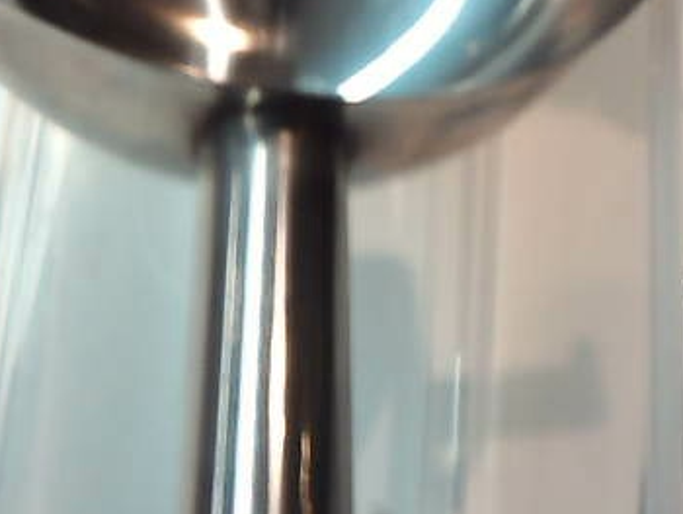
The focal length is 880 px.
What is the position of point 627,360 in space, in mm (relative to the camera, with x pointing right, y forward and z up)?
(76, 235, -27)

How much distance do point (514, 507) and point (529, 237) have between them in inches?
2.73

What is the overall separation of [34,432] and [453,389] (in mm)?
103

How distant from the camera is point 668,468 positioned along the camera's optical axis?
230 millimetres

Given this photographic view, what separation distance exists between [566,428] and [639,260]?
50 millimetres

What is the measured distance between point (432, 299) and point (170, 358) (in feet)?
0.224

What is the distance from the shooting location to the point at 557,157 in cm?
24.3

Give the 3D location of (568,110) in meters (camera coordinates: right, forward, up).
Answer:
(0.064, 0.246, 0.041)

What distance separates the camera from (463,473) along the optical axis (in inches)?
8.87

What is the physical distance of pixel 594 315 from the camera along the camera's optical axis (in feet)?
0.774

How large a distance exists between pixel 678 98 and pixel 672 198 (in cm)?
3.0

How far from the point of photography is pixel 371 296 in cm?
23.1

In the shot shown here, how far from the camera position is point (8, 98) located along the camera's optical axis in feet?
0.757

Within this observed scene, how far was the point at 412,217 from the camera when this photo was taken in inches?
9.30

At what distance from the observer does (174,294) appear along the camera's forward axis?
0.226m

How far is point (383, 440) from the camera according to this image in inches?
8.86

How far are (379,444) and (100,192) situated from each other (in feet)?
0.314

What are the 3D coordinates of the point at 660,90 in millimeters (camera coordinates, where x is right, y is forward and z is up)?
(92, 250, 48)
